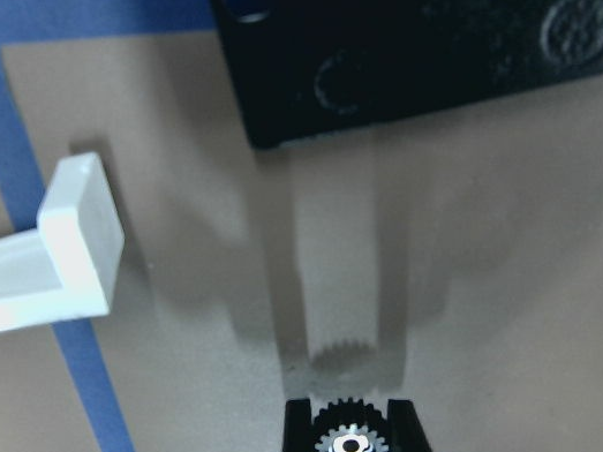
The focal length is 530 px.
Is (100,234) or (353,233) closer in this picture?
(100,234)

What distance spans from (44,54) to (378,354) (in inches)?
4.44

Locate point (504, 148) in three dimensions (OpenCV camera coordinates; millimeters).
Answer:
(47, -18, 124)

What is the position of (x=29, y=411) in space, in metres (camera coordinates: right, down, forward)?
(-0.078, 0.053, 0.153)

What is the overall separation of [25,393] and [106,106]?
0.09 m

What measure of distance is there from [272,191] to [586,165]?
7.6 centimetres

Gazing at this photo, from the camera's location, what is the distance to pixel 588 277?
148 mm

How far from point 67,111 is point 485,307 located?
11.7 centimetres

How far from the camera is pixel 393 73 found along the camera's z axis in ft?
0.33

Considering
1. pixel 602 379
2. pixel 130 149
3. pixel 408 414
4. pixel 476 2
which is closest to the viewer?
pixel 476 2

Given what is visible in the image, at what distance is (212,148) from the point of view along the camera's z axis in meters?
0.12

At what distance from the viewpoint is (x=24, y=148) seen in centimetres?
11.4

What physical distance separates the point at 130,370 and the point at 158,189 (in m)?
0.06

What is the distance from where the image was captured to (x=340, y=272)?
138 mm

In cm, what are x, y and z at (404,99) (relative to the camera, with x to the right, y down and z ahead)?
(2.0, -2.4, 10.4)

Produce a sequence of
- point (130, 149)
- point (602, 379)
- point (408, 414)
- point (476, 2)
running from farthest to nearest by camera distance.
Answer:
point (602, 379)
point (408, 414)
point (130, 149)
point (476, 2)

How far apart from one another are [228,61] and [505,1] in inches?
2.01

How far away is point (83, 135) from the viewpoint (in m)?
0.11

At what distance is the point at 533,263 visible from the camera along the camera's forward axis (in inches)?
5.61

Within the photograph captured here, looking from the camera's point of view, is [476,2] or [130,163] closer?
[476,2]

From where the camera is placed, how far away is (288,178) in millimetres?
123

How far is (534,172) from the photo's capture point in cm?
12.8

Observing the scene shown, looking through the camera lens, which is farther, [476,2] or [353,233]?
[353,233]
